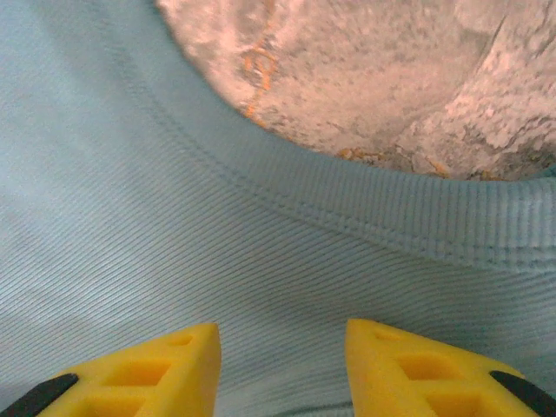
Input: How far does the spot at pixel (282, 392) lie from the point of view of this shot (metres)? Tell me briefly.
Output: About 0.10 meters from the camera.
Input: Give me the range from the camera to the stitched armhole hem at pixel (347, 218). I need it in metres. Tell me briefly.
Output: Maybe 0.09 meters.
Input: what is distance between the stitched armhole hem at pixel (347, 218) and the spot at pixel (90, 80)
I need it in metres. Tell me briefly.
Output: Approximately 0.10 meters.
